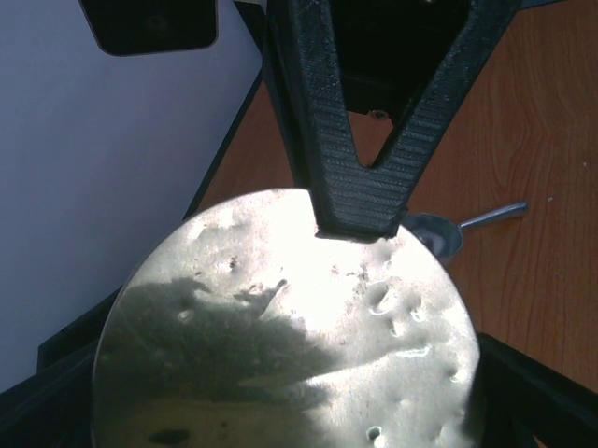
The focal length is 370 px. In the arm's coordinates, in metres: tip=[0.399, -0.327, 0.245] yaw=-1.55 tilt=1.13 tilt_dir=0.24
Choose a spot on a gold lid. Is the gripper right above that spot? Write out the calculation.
Gold lid: at (280, 327)
Spot straight below the gripper: (298, 357)
Error right in the picture ≈ 0.006 m (as if seen from straight overhead; perspective puts the point's pixel left of the landing spot)
Error up in the picture ≈ 0.000 m
Picture right, in the arm's axes = (cos(yaw), sin(yaw)) = (cos(-1.55), sin(-1.55)) = (0.021, -1.000)
Picture up, in the arm's axes = (-sin(yaw), cos(yaw)) = (1.000, 0.021)
Move = error right × picture right + error up × picture up = 0.006 × (0.021, -1.000) + 0.000 × (1.000, 0.021) = (0.000, -0.006) m
Goal = tip + move = (0.399, -0.327) + (0.000, -0.006) = (0.399, -0.333) m
Distance to move = √(0.000² + (-0.006)²) = 0.006 m
Lined up (within 0.02 m)? 0.006 < 0.02, so yes
